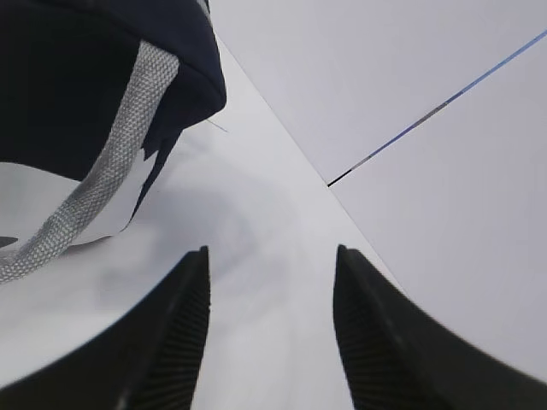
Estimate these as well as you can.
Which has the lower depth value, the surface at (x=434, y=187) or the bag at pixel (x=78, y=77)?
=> bag at pixel (x=78, y=77)
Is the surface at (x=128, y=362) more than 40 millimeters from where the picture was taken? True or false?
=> True
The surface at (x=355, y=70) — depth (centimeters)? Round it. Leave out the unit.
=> 50
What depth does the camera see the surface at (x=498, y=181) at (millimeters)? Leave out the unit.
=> 453
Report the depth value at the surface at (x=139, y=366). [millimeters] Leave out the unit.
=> 66
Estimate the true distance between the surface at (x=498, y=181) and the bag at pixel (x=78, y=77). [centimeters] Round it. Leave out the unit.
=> 42
